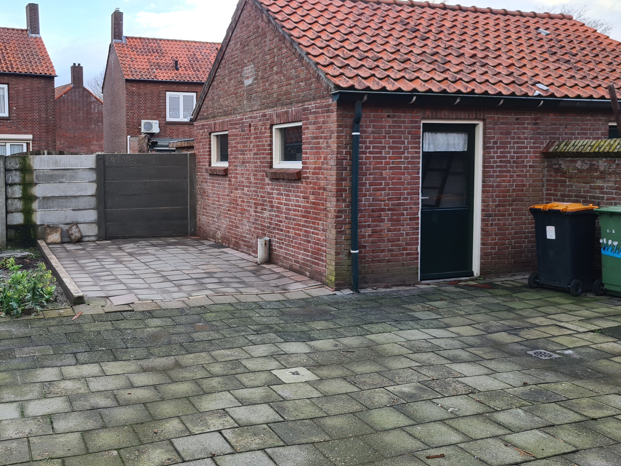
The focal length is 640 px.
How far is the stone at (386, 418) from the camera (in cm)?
419.0
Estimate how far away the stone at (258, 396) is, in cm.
458.0
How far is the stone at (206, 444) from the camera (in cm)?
362.7
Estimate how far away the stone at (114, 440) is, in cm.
375.4
